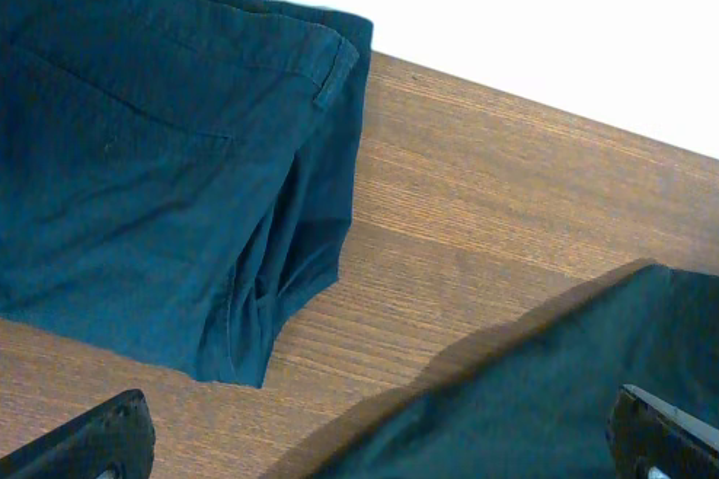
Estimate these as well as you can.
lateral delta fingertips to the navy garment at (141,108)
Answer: Left by 0.147 metres.
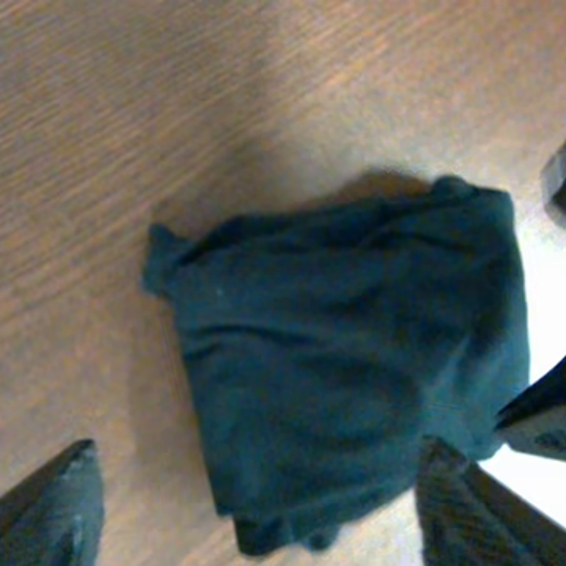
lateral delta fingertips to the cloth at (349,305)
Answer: Right by 0.038 metres.
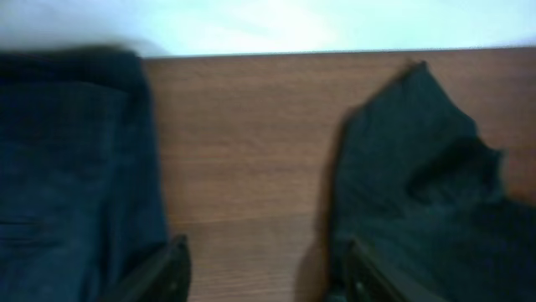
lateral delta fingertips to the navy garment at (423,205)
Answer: Right by 0.145 metres.
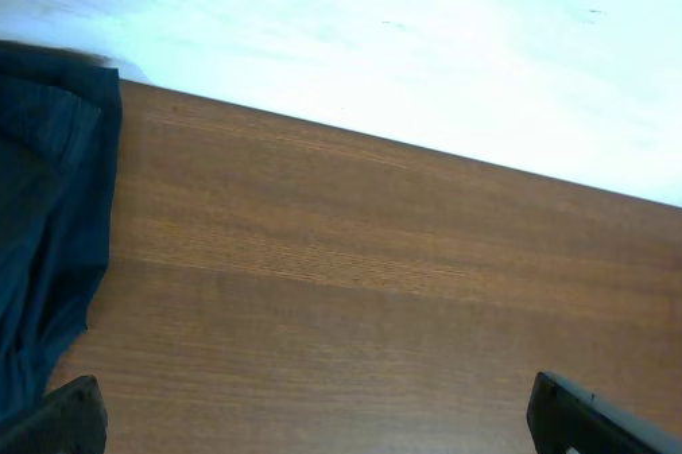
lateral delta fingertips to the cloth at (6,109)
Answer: Left by 0.213 metres.
